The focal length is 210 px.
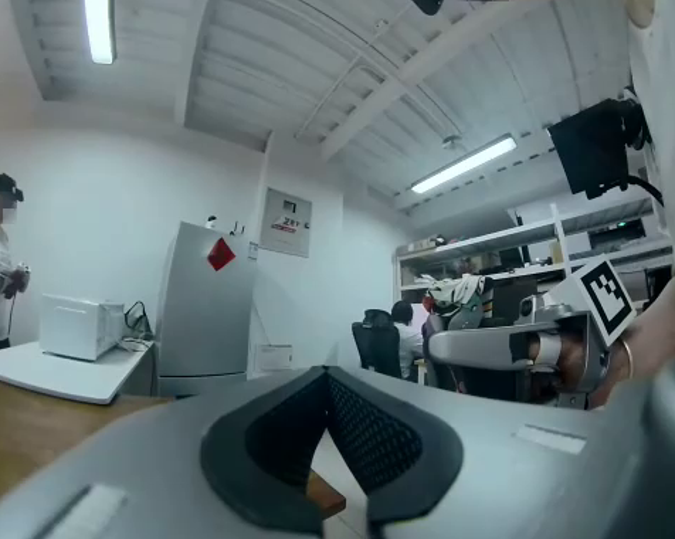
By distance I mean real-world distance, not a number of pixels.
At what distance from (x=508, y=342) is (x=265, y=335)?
5.630 feet

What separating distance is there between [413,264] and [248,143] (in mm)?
2630

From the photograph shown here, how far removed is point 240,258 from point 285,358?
92.8cm

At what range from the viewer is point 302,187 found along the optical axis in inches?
81.54

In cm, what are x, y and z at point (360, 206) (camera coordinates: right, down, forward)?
(32.7, -87.2, 287.6)

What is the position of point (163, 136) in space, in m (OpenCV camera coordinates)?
(-1.637, -1.263, 1.468)

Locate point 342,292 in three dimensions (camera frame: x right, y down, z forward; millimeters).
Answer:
(51, 239, 2165)

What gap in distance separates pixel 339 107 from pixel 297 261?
156.2 centimetres

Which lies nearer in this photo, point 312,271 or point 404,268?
point 312,271

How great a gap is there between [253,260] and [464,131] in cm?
250.0

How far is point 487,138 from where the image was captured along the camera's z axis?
1950mm

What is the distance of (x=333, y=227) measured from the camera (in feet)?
7.30

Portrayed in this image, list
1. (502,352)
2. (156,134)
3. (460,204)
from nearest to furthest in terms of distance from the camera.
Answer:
(502,352)
(156,134)
(460,204)

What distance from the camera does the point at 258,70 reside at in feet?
4.32

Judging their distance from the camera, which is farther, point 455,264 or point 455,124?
point 455,264

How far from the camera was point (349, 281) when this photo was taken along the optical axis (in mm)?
2515

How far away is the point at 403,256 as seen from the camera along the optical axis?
2.91 m

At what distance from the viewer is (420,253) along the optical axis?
2.70 meters

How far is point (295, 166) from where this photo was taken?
2.06m

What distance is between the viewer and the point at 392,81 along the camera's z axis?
140.1 cm

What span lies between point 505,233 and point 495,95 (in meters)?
1.41

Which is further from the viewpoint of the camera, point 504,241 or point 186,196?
point 504,241

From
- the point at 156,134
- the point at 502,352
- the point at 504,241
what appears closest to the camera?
the point at 502,352
